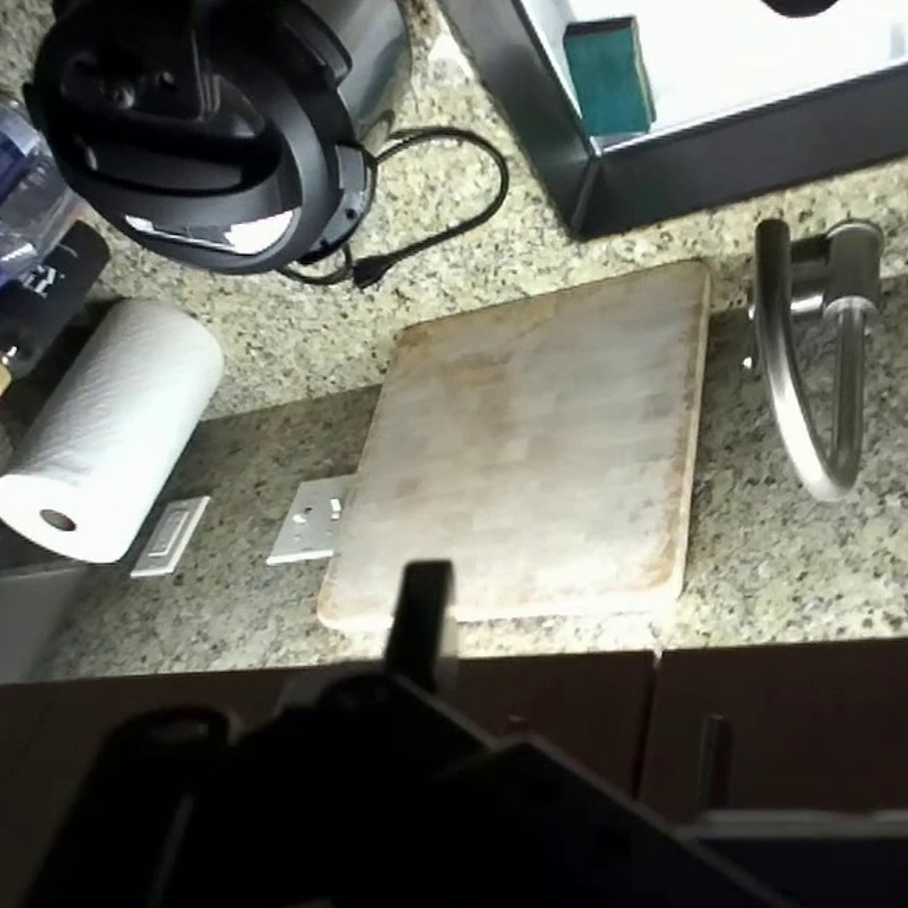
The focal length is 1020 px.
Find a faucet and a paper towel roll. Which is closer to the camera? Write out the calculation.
Faucet: pixel (816, 276), depth ≈ 94.4 cm
Paper towel roll: pixel (75, 491), depth ≈ 110.0 cm
Comparison: 94.4 < 110.0
Answer: faucet
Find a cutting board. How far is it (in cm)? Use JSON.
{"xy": [526, 463], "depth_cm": 97.6}
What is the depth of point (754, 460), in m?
0.919
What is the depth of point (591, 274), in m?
1.065
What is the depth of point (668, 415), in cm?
92.3
